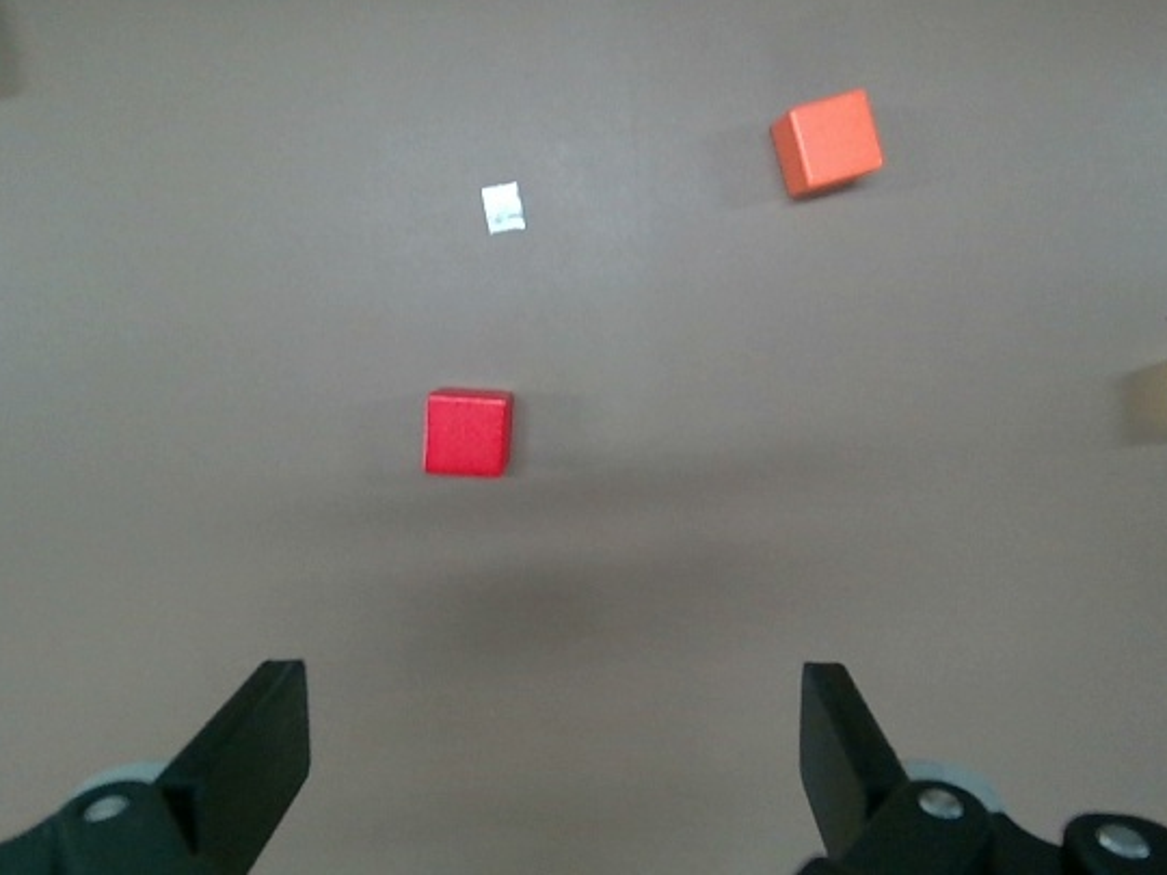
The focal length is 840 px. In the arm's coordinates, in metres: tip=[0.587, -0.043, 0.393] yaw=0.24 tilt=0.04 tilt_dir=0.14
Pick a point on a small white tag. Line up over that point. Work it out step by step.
Small white tag: at (504, 210)
Going straight down, the gripper lands at: (572, 404)
Error right in the image ≈ -0.042 m
Error up in the image ≈ 0.130 m
Image right, in the arm's axes = (cos(yaw), sin(yaw)) = (cos(0.24), sin(0.24)) = (0.971, 0.238)
Image up, in the arm's axes = (-sin(yaw), cos(yaw)) = (-0.238, 0.971)
Move = error right × image right + error up × image up = -0.042 × (0.971, 0.238) + 0.130 × (-0.238, 0.971) = (-0.072, 0.116) m
Target = tip + move = (0.587, -0.043) + (-0.072, 0.116) = (0.515, 0.073) m
Distance to move = √((-0.072)² + 0.116²) = 0.137 m
Lined up before moving (within 0.02 m)? 0.137 ≥ 0.02, so no
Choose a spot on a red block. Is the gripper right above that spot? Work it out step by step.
Red block: at (465, 420)
Going straight down, the gripper lands at: (572, 404)
Error right in the image ≈ -0.065 m
Error up in the image ≈ -0.002 m
Image right, in the arm's axes = (cos(yaw), sin(yaw)) = (cos(0.24), sin(0.24)) = (0.971, 0.238)
Image up, in the arm's axes = (-sin(yaw), cos(yaw)) = (-0.238, 0.971)
Move = error right × image right + error up × image up = -0.065 × (0.971, 0.238) + (-0.002) × (-0.238, 0.971) = (-0.063, -0.017) m
Target = tip + move = (0.587, -0.043) + (-0.063, -0.017) = (0.524, -0.060) m
Distance to move = √((-0.063)² + (-0.017)²) = 0.065 m
Lined up (within 0.02 m)? 0.065 ≥ 0.02, so no
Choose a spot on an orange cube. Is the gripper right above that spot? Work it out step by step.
Orange cube: at (826, 139)
Going straight down, the gripper lands at: (572, 404)
Error right in the image ≈ 0.159 m
Error up in the image ≈ 0.165 m
Image right, in the arm's axes = (cos(yaw), sin(yaw)) = (cos(0.24), sin(0.24)) = (0.971, 0.238)
Image up, in the arm's axes = (-sin(yaw), cos(yaw)) = (-0.238, 0.971)
Move = error right × image right + error up × image up = 0.159 × (0.971, 0.238) + 0.165 × (-0.238, 0.971) = (0.115, 0.198) m
Target = tip + move = (0.587, -0.043) + (0.115, 0.198) = (0.702, 0.155) m
Distance to move = √(0.115² + 0.198²) = 0.229 m
Lined up (within 0.02 m)? 0.229 ≥ 0.02, so no
